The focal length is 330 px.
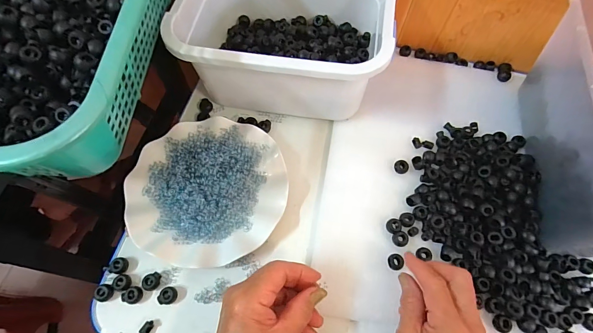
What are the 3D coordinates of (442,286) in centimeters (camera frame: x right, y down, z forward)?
(13.2, 10.9, 29.1)

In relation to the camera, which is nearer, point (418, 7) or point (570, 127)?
point (570, 127)

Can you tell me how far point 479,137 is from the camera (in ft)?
1.400

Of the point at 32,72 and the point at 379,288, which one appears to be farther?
the point at 379,288

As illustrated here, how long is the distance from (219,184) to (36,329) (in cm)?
84.2

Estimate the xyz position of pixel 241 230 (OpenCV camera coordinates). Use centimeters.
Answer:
(-6.2, 7.3, 37.7)

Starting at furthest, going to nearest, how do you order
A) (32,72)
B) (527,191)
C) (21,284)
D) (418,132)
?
1. (21,284)
2. (418,132)
3. (527,191)
4. (32,72)

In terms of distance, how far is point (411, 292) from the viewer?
31.3 cm

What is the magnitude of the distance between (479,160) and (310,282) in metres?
0.268

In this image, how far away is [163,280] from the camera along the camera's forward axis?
36.4 centimetres

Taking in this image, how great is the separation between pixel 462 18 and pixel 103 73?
1.476ft

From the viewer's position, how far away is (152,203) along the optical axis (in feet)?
1.272

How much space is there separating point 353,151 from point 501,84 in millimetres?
257

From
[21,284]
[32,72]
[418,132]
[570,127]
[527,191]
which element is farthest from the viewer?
[21,284]

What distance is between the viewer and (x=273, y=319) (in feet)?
0.905

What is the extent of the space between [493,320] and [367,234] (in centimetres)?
15.7

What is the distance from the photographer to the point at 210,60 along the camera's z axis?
34.5 cm

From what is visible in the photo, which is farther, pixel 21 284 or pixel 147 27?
pixel 21 284

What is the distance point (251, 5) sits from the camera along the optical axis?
49.1cm

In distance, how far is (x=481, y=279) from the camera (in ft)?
1.149

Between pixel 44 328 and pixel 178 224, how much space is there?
2.661 ft

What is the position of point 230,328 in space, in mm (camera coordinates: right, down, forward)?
(-53, 130, 263)

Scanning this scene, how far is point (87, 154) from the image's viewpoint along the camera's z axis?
0.277m
